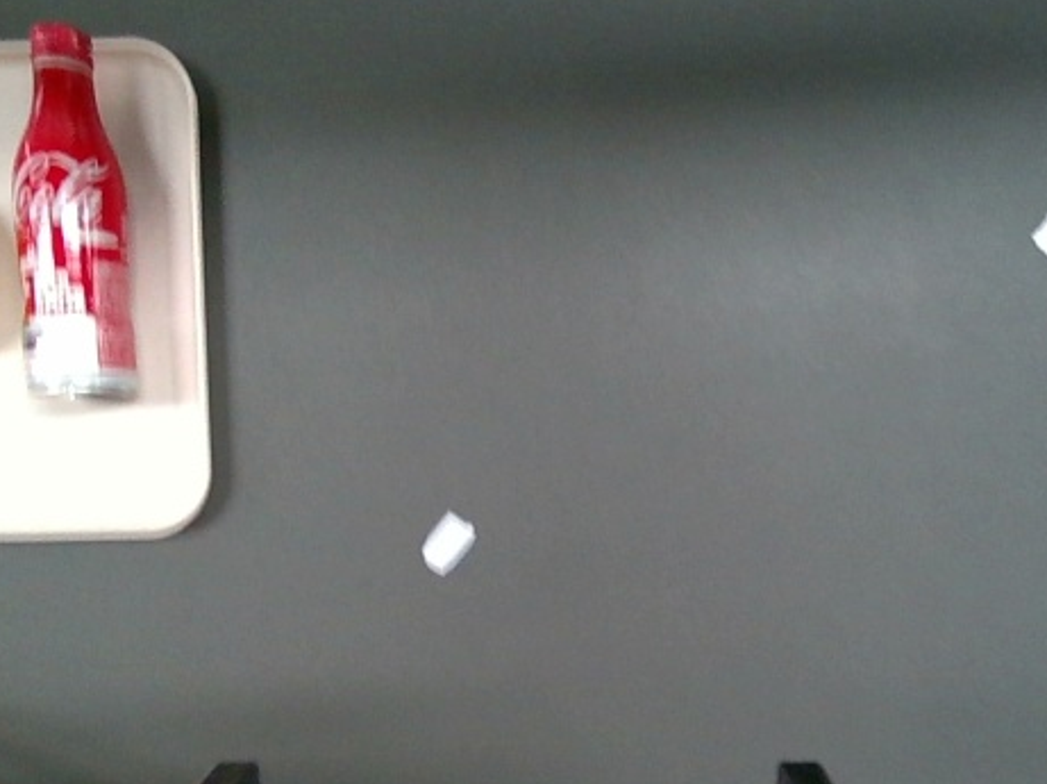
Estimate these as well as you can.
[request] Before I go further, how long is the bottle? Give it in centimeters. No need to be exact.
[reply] 19
